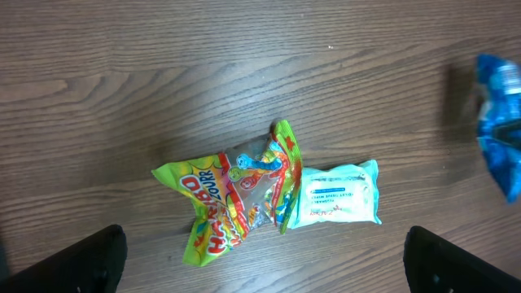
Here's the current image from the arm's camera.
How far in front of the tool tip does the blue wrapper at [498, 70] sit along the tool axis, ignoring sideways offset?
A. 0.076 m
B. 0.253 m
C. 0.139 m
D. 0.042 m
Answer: B. 0.253 m
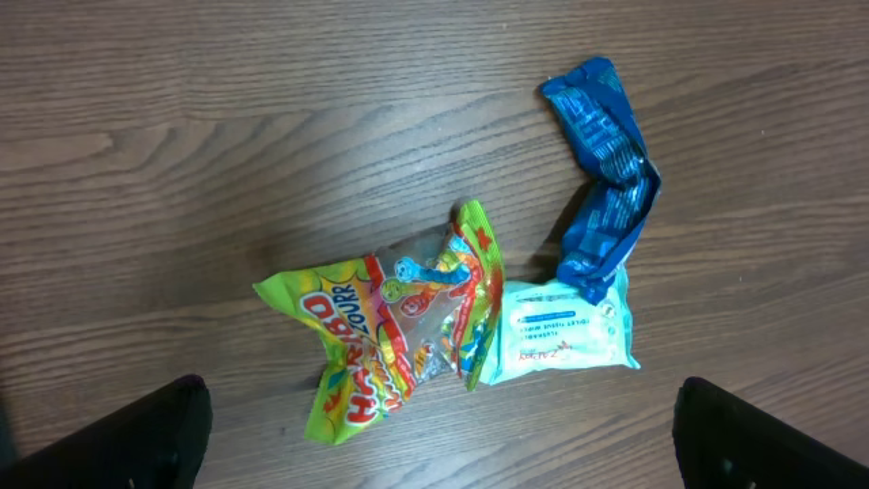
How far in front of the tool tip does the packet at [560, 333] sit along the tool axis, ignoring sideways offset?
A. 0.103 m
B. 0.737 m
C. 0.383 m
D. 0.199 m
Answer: D. 0.199 m
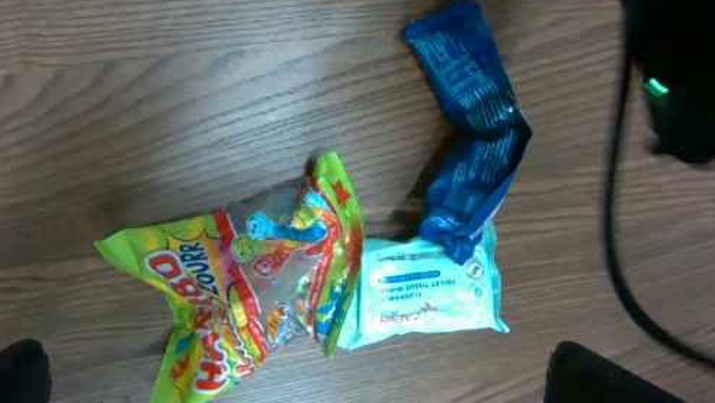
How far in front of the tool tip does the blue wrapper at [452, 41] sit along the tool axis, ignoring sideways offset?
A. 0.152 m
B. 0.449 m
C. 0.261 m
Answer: C. 0.261 m
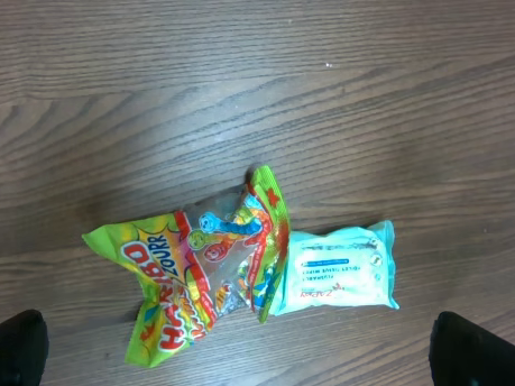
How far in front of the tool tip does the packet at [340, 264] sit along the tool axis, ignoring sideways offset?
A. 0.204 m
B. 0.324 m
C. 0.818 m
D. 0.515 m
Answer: A. 0.204 m
